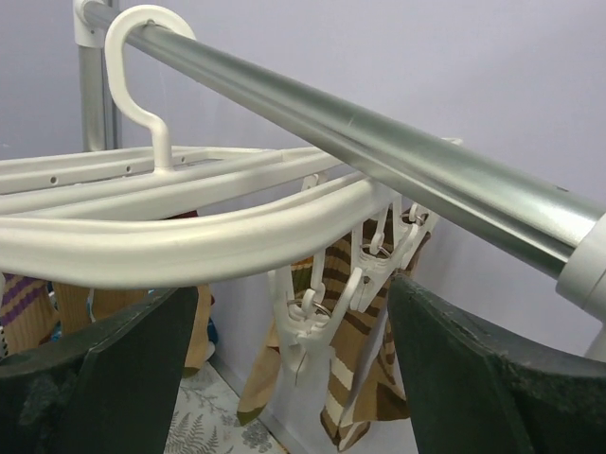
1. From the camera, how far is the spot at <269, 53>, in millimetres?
518
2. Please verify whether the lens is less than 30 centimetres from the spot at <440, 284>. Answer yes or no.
no
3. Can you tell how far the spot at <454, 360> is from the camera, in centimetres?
8.8
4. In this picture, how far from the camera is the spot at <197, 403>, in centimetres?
64.9
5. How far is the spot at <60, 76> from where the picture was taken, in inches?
29.6
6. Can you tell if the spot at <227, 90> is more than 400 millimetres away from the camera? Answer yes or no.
no
